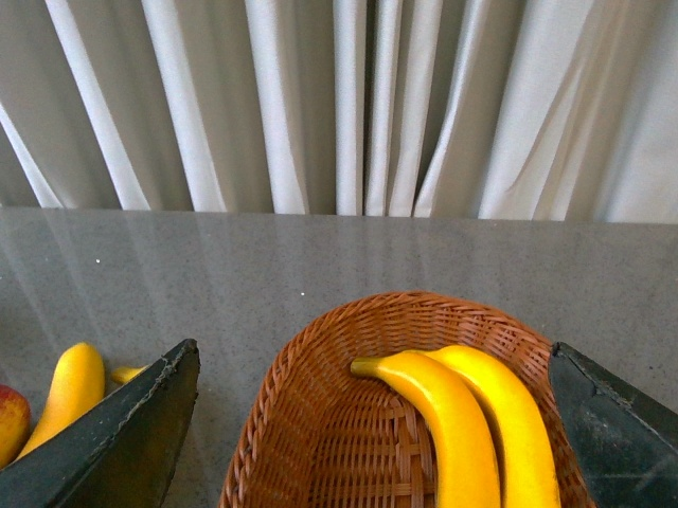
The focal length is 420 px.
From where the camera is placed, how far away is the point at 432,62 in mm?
526

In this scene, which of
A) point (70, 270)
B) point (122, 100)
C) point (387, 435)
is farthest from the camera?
point (122, 100)

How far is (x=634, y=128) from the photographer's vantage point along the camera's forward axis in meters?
0.569

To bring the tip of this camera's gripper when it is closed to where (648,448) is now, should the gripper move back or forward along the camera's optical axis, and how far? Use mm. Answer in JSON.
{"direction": "back", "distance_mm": 29}

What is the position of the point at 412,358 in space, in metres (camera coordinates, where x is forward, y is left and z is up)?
(0.344, -0.060, -0.081)

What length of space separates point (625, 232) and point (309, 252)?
47.7cm

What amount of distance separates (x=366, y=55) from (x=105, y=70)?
0.363m

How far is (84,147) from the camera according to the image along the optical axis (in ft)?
2.270

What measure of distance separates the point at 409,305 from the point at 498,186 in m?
0.323

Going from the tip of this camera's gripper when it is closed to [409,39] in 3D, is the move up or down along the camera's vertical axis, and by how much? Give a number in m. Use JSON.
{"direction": "up", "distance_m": 0.293}

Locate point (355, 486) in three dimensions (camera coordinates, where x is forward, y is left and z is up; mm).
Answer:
(294, -11, -160)

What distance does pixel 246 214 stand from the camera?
69.3 cm

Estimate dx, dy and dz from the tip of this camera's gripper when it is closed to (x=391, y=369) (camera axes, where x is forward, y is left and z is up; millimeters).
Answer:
(243, -35, -68)

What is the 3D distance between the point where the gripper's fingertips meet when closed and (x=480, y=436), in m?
0.224

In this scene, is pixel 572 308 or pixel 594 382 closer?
pixel 594 382

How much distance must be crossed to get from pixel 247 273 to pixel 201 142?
0.222 m

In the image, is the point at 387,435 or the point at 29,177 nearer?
the point at 387,435

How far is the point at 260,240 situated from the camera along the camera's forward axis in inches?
24.29

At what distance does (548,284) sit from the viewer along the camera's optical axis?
51.9 cm

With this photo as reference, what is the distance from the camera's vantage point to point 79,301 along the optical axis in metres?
0.499

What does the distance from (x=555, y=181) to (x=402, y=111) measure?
250mm

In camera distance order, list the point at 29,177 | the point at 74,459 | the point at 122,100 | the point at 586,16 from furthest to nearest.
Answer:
the point at 29,177 → the point at 122,100 → the point at 586,16 → the point at 74,459

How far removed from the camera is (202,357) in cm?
42.0

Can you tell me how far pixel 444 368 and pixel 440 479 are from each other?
0.284ft

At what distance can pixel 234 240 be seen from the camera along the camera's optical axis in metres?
0.620

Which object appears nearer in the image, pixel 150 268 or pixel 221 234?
pixel 150 268

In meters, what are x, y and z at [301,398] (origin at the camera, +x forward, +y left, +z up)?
(0.331, 0.030, -0.110)
